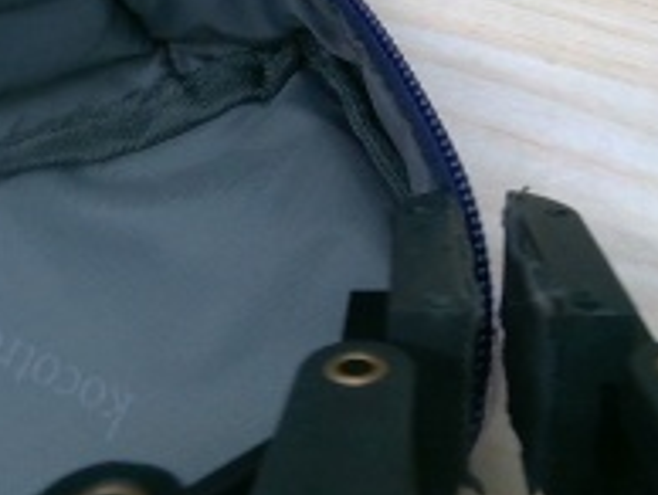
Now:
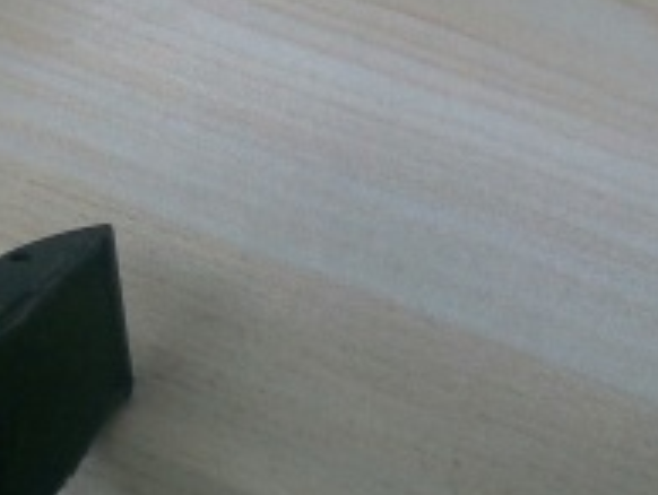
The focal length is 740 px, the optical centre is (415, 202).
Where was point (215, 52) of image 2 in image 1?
out of view
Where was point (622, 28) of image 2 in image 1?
out of view
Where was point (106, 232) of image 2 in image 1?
on the gripper
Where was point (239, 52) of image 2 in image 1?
out of view
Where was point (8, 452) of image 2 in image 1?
on the gripper
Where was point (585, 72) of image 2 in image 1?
out of view
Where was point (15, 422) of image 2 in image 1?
on the gripper
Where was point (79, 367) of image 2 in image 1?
on the gripper
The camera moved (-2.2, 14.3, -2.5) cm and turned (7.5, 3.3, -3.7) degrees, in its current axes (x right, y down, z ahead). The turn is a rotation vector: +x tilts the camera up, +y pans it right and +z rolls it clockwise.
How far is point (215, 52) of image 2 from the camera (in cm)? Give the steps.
Same point in image 1: out of view, so can't triangulate
Estimated depth ≈ 12.2 cm
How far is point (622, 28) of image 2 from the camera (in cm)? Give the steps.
Same point in image 1: out of view, so can't triangulate
Estimated depth ≈ 12.4 cm
